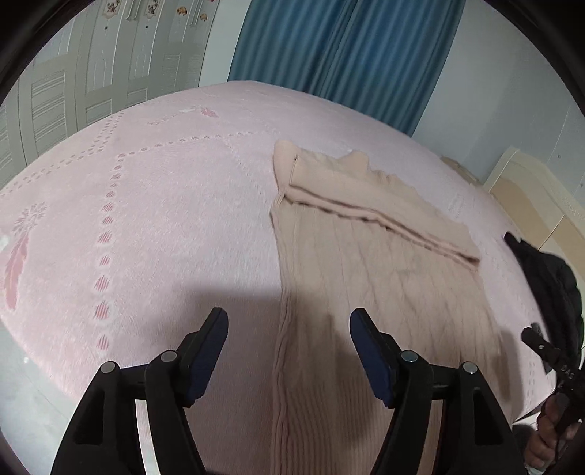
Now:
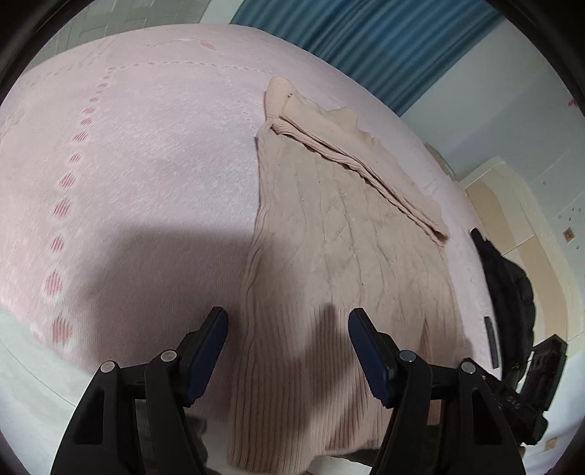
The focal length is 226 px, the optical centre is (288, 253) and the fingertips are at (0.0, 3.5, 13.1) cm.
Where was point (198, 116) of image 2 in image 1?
[211, 200]
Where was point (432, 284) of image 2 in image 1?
[467, 318]
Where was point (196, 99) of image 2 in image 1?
[207, 181]
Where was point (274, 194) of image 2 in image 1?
[295, 275]
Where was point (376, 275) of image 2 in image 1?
[403, 334]
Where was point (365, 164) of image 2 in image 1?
[383, 212]
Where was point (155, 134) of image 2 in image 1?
[174, 229]
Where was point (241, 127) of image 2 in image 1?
[255, 204]
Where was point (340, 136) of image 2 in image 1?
[354, 188]
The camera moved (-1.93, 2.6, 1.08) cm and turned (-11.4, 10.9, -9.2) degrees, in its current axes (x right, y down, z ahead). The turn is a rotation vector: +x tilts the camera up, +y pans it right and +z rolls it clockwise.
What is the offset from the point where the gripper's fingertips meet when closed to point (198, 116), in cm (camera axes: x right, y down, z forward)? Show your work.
In image 1: (211, 200)
Lens distortion: too large to triangulate
Estimated depth ≈ 19.3 cm
Right of the camera ≈ -9.6 cm
Down from the camera ≈ -14.7 cm
From the fingertips = (right, down, depth) − fingertips = (-9.6, -14.7, 19.3) − (0.0, 3.5, 13.1) = (-9.6, -18.2, 6.2) cm
Between the fingers? no
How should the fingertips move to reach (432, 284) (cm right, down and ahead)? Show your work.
In image 1: (467, 318)
Lens distortion: too large to triangulate
Estimated depth ≈ 25.1 cm
Right of the camera ≈ 18.9 cm
Down from the camera ≈ 3.9 cm
From the fingertips = (right, down, depth) − fingertips = (18.9, 3.9, 25.1) − (0.0, 3.5, 13.1) = (18.9, 0.4, 12.0) cm
Between the fingers? no
